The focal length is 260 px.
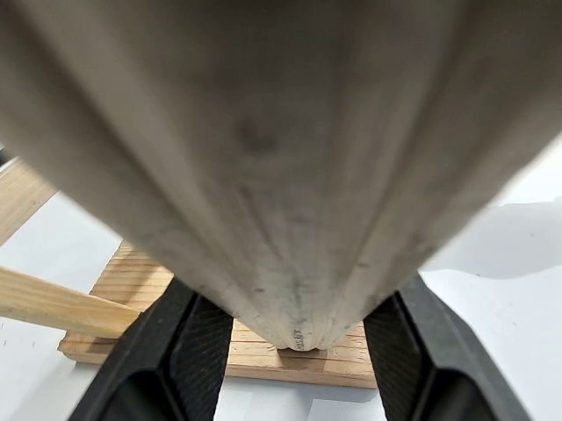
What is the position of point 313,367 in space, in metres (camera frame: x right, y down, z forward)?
(0.013, 0.073, 0.138)

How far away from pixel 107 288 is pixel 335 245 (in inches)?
8.68

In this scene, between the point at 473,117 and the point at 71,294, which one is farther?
the point at 71,294

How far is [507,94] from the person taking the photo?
3.2 centimetres

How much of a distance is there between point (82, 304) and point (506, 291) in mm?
271

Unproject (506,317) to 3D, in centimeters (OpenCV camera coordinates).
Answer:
(14.7, 6.1, 17.9)

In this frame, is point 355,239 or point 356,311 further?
point 356,311

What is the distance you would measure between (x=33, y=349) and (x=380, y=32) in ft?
1.07

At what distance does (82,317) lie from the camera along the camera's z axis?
0.14 meters

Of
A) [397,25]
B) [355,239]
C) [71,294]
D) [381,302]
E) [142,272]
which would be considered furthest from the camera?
[142,272]

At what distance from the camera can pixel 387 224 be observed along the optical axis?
0.151 ft

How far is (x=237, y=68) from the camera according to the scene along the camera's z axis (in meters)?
0.03

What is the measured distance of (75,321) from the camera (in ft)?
0.45

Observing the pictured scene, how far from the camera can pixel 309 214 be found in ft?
0.14

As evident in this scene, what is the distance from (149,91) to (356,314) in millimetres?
70

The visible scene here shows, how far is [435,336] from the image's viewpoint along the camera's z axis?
57 mm

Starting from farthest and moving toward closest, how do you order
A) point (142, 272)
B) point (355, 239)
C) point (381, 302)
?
point (142, 272)
point (381, 302)
point (355, 239)

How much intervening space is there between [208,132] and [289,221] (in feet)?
0.06

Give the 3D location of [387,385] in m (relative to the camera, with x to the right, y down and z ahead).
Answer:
(0.026, 0.041, 0.070)

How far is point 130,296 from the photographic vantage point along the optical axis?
19.7 centimetres

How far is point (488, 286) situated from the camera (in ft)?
0.64

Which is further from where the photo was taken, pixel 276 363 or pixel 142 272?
pixel 142 272
